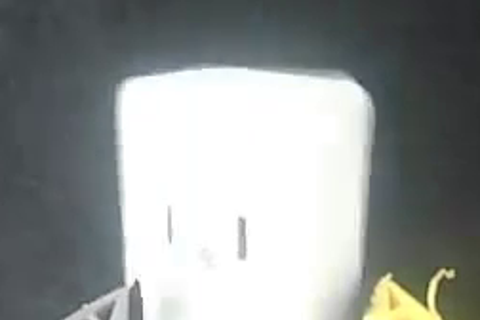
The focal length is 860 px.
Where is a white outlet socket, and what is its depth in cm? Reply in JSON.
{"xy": [242, 197], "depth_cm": 11.9}
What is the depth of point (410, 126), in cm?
13.8
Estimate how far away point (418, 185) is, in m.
0.140
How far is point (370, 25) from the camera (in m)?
0.134
